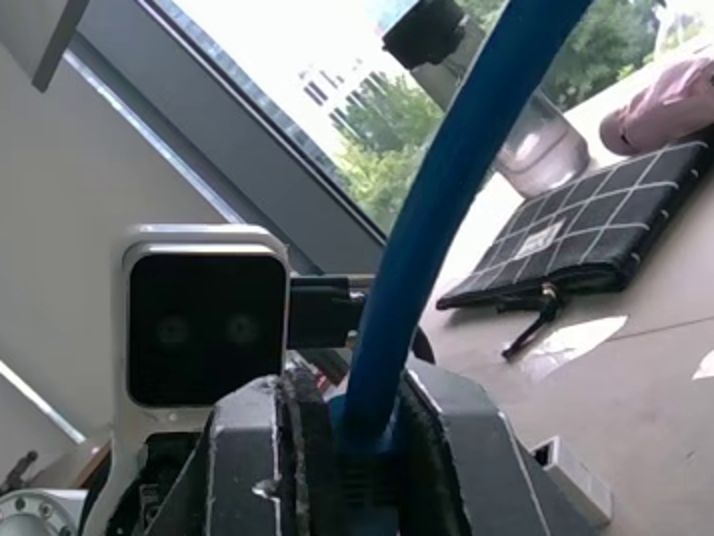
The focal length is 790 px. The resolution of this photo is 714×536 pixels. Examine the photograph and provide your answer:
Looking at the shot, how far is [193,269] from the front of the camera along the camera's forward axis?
19.1 cm

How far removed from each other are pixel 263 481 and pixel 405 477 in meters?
0.02

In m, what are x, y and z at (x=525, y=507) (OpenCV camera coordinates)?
(0.014, 0.021, 0.069)

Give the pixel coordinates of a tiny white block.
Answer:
[569,481]

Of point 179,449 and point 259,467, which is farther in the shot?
point 179,449

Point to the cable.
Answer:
(469, 171)

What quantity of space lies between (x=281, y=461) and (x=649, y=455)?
11.54 inches

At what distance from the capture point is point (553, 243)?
53.3 centimetres

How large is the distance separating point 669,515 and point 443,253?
0.848 feet

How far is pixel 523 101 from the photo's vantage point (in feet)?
0.23

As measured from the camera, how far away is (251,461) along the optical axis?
0.233ft

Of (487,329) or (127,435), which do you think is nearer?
(127,435)

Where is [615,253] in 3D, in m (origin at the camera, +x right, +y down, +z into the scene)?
(0.143, -0.008, 0.464)

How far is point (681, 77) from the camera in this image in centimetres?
50.6

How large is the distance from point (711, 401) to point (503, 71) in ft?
0.97

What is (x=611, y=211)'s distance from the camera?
50.4 centimetres

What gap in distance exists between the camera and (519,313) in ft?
1.81

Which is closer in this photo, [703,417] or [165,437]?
[165,437]

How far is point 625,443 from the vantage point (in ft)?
1.15
